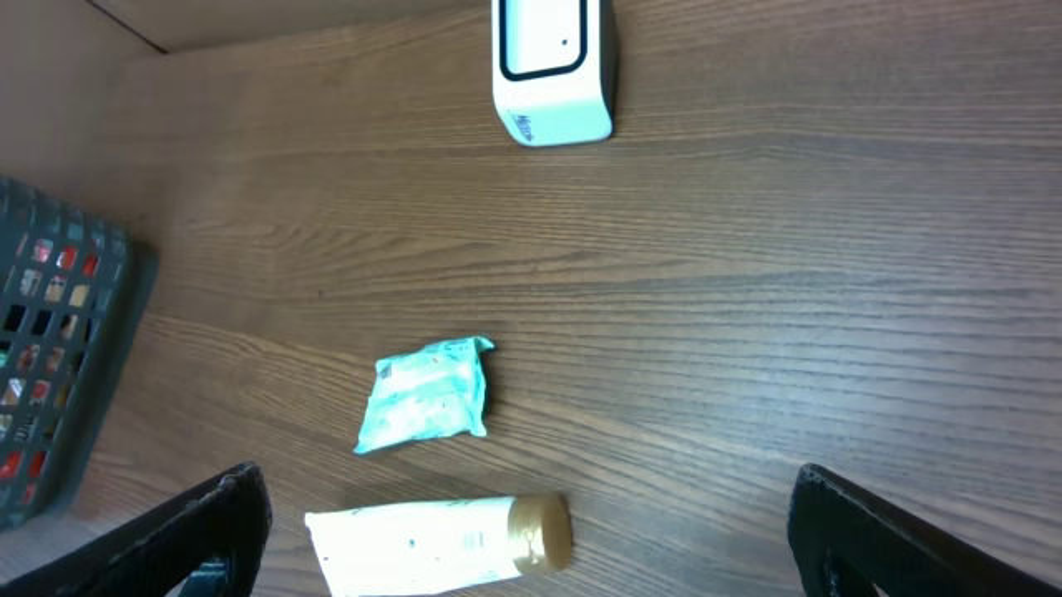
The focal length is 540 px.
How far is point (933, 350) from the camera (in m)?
0.31
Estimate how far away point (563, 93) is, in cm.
40.2
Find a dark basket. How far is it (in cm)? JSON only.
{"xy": [75, 271], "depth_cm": 57.9}
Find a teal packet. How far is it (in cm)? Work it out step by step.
Position in the image: (428, 390)
Endpoints: (416, 352), (430, 439)
Apparent size = √((430 - 416)² + (439 - 352)²) = 88 px
Real size ≈ 6.9 cm
Depth = focal length × real size / apparent size = 540 × 6.9 / 88 = 42.3 cm
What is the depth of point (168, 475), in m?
0.56
